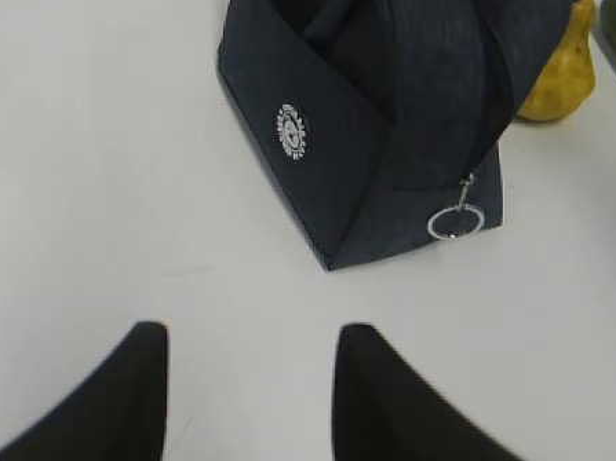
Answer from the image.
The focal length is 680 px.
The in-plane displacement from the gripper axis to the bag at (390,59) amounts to 5.8 centimetres right and 2.0 centimetres up.
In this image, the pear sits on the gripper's right.
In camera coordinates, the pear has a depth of 40.2 centimetres.
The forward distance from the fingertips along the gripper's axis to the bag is 17.7 centimetres.
